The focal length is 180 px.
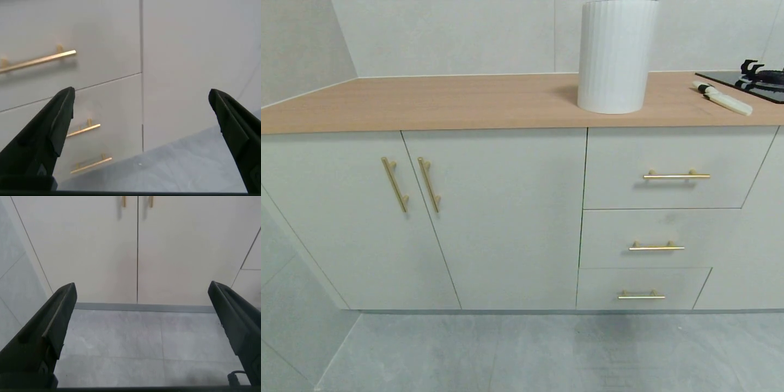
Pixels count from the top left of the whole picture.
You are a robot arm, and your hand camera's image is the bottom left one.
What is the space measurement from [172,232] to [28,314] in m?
0.644

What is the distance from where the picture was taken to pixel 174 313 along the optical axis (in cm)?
98.0

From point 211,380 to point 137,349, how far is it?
13.58 inches

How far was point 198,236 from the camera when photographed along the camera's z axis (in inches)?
24.73

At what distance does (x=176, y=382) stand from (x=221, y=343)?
31.3 cm

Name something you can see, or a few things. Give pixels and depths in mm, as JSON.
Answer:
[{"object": "double cabinet doors", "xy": [136, 245], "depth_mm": 666}]

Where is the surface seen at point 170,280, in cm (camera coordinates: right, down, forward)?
(17.4, -5.9, 78.1)

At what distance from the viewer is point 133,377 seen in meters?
0.756

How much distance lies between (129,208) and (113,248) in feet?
0.524

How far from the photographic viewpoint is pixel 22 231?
636mm

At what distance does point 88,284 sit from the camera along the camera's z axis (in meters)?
0.812

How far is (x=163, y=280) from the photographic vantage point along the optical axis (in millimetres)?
783

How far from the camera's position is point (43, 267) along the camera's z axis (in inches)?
29.55

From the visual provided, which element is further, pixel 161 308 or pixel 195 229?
pixel 161 308

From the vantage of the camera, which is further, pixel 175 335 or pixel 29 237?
pixel 175 335

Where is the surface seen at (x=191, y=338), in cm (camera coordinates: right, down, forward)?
(30.6, 22.4, 87.8)

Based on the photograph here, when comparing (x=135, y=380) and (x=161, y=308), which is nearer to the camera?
(x=135, y=380)

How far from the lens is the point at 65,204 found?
0.571 meters
